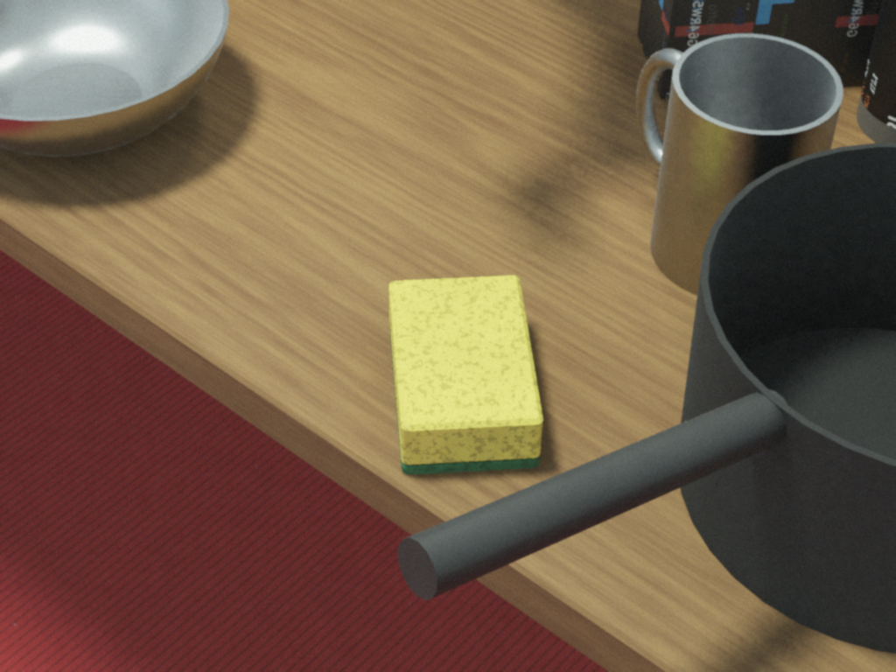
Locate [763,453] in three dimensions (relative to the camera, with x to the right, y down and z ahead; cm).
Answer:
(12.4, 4.6, 65.9)

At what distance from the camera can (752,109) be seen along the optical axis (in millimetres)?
853

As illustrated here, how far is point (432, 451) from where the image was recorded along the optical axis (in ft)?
2.453

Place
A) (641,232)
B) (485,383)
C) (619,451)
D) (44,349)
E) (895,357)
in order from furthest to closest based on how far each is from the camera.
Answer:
(44,349) → (641,232) → (895,357) → (485,383) → (619,451)

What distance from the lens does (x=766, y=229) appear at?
2.484ft

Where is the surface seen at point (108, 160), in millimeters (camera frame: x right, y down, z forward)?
(-186, -96, 916)

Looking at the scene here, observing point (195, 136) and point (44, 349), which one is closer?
point (195, 136)

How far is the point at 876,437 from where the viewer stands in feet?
2.540

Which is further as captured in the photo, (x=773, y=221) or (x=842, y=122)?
(x=842, y=122)

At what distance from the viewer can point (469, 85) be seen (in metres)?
0.970

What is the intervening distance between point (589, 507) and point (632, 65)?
464 millimetres

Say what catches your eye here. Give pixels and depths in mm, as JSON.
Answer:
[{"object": "mug", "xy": [720, 150], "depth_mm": 781}]

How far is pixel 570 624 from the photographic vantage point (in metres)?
0.719

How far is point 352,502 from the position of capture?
155.9 cm

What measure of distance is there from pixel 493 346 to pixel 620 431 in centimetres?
7.2

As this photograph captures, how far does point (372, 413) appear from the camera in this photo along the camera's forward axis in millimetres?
786

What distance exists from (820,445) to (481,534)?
0.150 meters

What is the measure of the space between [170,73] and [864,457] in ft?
1.640
